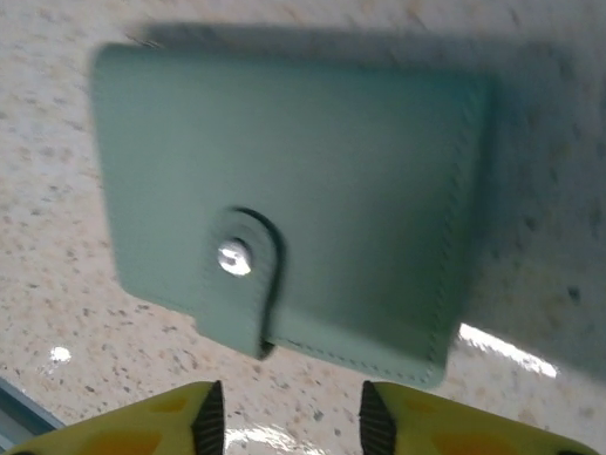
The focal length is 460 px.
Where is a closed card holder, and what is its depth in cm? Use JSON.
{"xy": [295, 170], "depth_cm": 10.6}
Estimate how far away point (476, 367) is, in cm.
11.4
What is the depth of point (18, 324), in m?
0.21
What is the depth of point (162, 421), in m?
0.07
